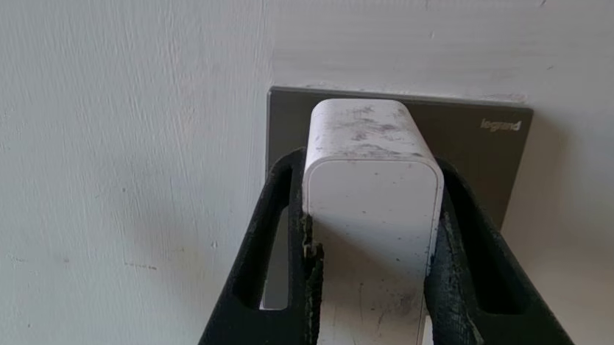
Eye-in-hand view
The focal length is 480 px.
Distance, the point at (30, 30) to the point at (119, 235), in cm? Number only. 8.1
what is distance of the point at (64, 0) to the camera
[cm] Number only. 16.5
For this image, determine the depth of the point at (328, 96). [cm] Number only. 16.3
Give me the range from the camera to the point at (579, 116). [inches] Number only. 6.6
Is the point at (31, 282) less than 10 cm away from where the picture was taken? no
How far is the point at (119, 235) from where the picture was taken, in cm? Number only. 19.5
